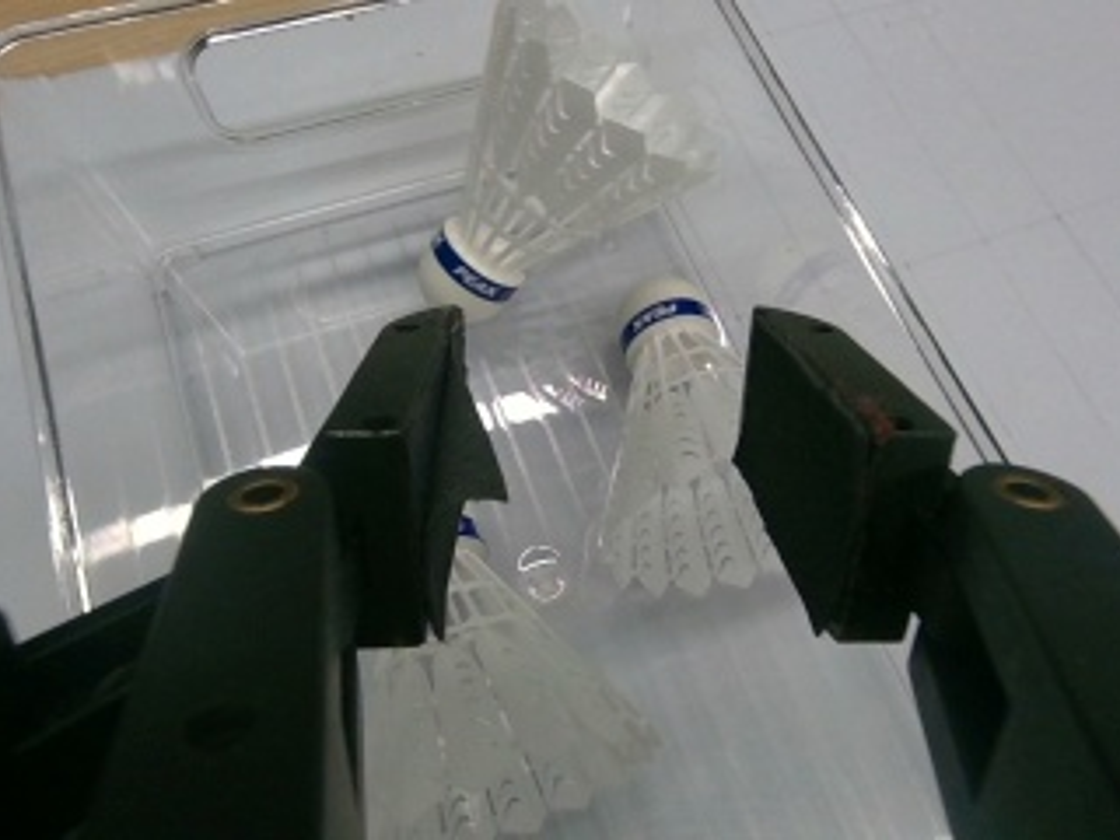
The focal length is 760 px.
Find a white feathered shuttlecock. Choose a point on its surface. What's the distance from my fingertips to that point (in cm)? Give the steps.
Where the fingertips would meet: at (602, 387), depth: about 10.8 cm
White feathered shuttlecock: at (687, 540), depth: about 19.4 cm
Forward = object depth - fingertip depth = 19.4 - 10.8 = 8.6 cm
Right of the fingertips: about 2.6 cm
Down from the fingertips: about 3.5 cm
Total distance = sqrt(forward^2 + right^2 + down^2) = sqrt(8.6^2 + 2.6^2 + 3.5^2) = 9.6 cm
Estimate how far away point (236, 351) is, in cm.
21.2
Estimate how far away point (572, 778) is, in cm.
17.4
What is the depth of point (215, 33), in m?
0.251
